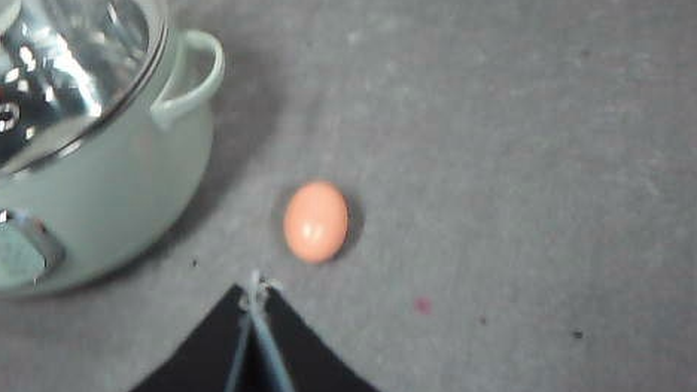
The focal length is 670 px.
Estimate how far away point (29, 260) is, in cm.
40.4
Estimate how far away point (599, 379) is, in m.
0.376
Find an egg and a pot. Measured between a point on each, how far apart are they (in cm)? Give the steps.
Egg: pixel (314, 218), depth ≈ 43.6 cm
Pot: pixel (26, 142), depth ≈ 52.7 cm
Difference in the image plane ≈ 22.5 cm
Depth difference = 52.7 - 43.6 = 9.1 cm
Total distance = √(difference in the image plane² + depth difference²) = √(22.5² + 9.1²) = 24.3 cm
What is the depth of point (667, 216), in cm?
42.8
